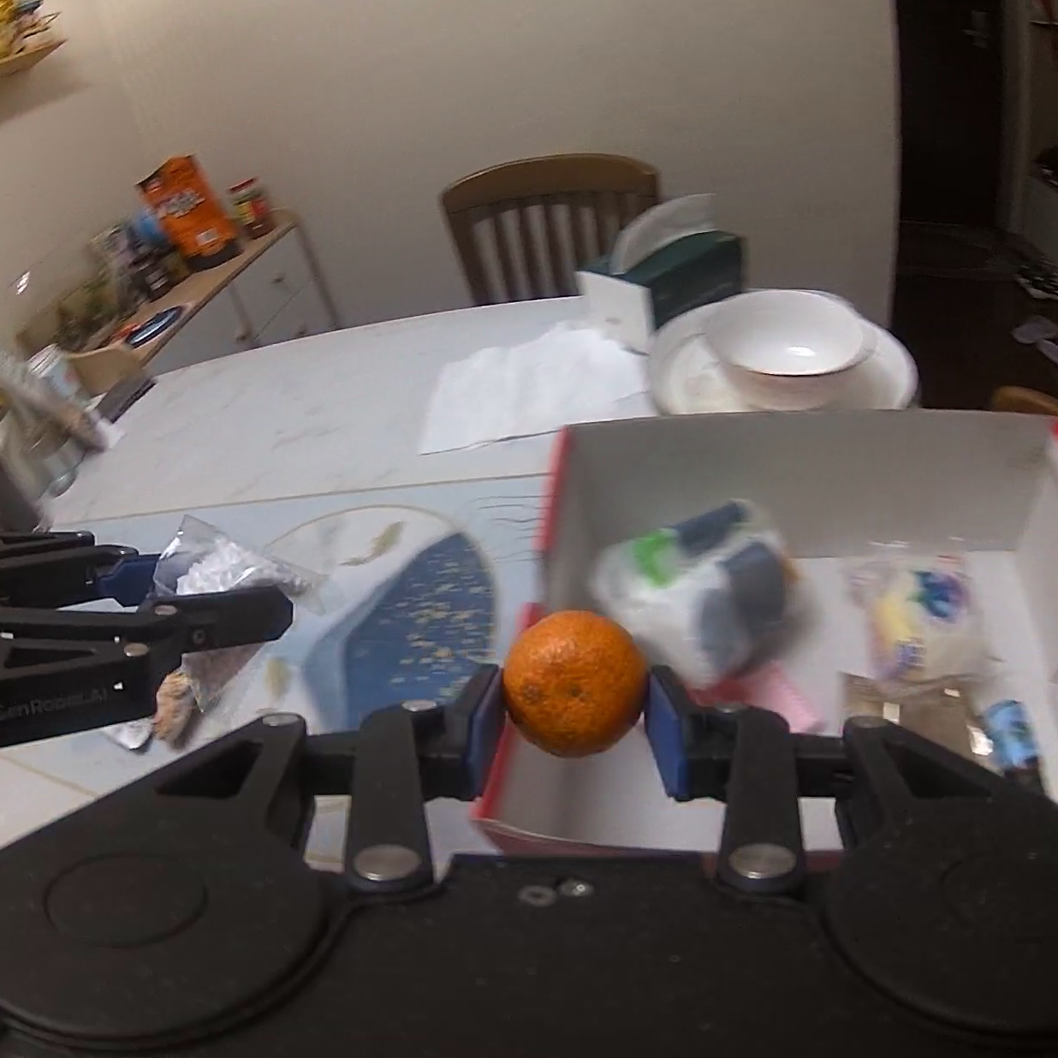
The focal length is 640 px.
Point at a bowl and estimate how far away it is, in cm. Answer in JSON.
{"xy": [788, 348], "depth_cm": 42.9}
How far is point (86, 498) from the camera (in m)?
0.613
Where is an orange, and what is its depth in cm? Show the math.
Pixel: (574, 677)
Opposite edges: (535, 623), (614, 742)
Apparent size = √((614 - 535)² + (742 - 623)²) = 143 px
Physical size ≈ 3.2 cm
Distance from the camera = focal length · physical size / apparent size = 640 · 3.2 / 143 = 14.3 cm
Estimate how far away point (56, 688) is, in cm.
10.9
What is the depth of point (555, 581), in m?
0.285
